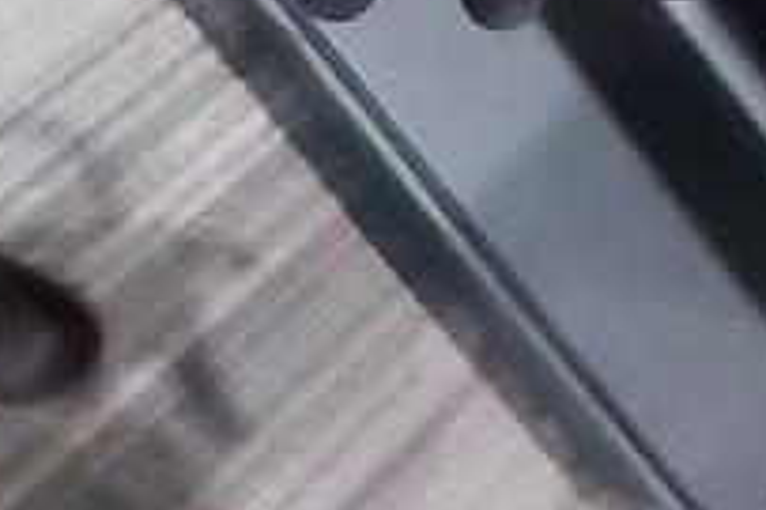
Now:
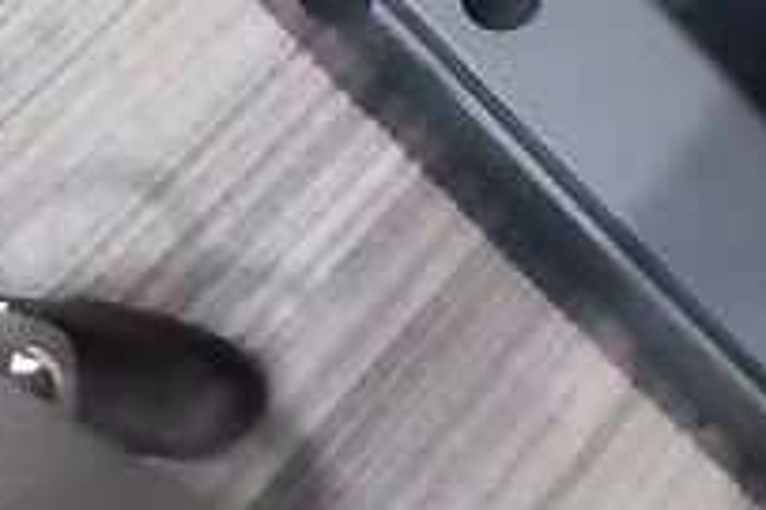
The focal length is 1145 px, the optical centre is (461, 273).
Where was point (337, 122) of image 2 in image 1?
[203, 80]
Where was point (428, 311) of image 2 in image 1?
[277, 278]
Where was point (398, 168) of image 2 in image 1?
[262, 132]
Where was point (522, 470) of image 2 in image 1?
[356, 445]
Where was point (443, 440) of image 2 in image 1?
[278, 408]
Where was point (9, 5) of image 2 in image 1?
out of view
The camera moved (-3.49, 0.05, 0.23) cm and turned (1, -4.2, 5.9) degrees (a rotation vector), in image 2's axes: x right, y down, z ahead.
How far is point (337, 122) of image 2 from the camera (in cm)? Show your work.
Match in image 1: (203, 80)
Lens distortion: small
With the camera's turn undone = (203, 80) rotated by (-1, 4.2, -5.9) degrees = (273, 126)
Parallax in x = 273 - 337 = -64 px
Pixels from centre = 273 - 461 = -188 px
Depth = (focal length × move right - pixels from centre × move ahead) / parallax = (1145 × (-3.49) - (-188) × 0.23) / (-64) = (-3996.05 - (-43.24)) / (-64) = -3952.81 / (-64) = 61.8 cm
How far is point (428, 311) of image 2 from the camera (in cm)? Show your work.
Match in image 1: (277, 278)
Lens distortion: small
With the camera's turn undone = (277, 278) rotated by (-1, 4.2, -5.9) degrees = (365, 312)
Parallax in x = 365 - 428 = -63 px
Pixels from centre = 365 - 461 = -96 px
Depth = (focal length × move right - pixels from centre × move ahead) / parallax = (1145 × (-3.49) - (-96) × 0.23) / (-63) = (-3996.05 - (-22.08)) / (-63) = -3973.97 / (-63) = 63.1 cm
